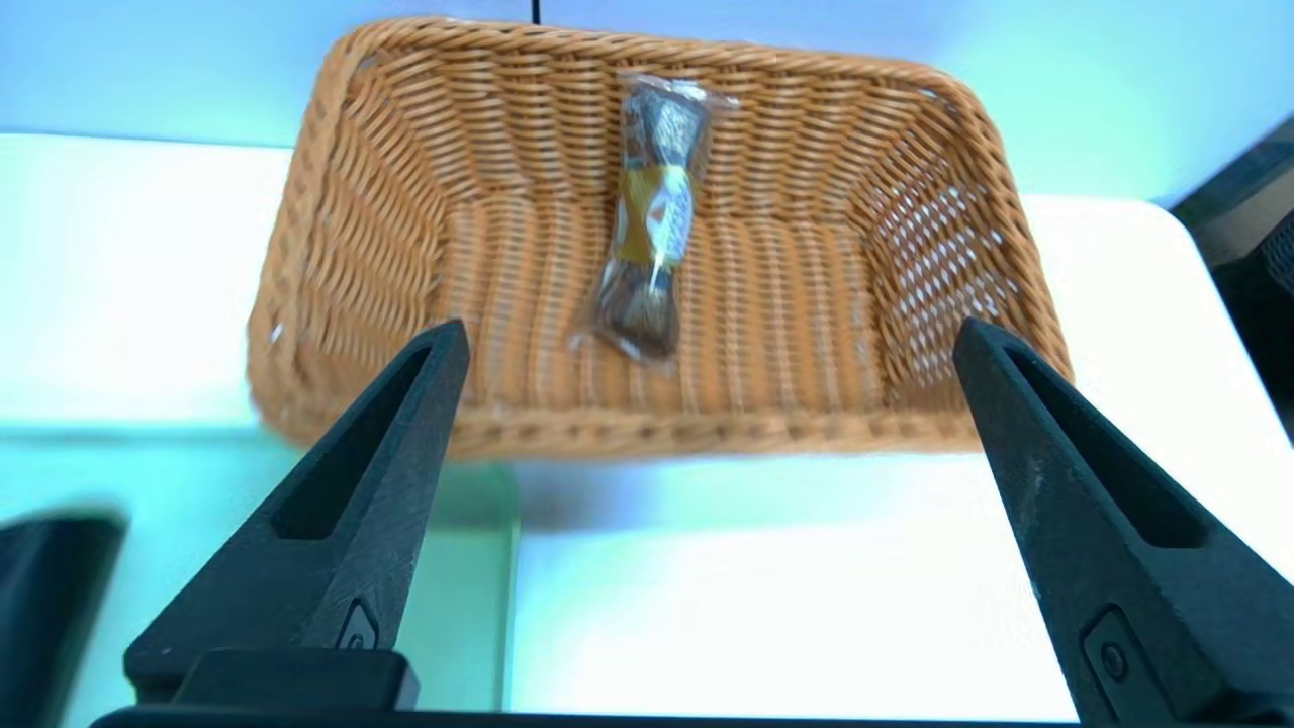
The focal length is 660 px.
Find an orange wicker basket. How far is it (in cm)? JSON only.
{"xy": [404, 203], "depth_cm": 30.6}
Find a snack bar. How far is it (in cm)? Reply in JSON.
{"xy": [652, 222], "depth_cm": 28.4}
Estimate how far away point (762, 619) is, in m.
0.28
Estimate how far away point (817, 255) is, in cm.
35.0
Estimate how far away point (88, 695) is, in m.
0.23
